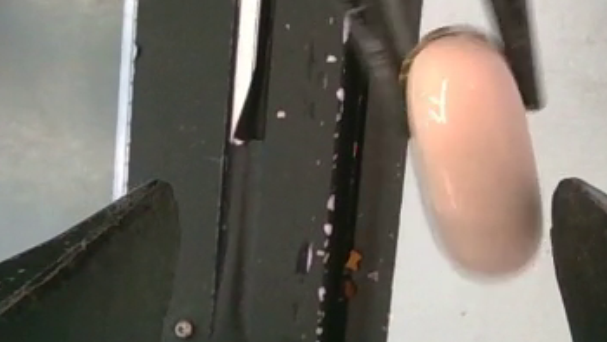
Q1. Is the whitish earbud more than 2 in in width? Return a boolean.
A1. False

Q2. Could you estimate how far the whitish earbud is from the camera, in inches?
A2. 5.8

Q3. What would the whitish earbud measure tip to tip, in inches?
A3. 2.0

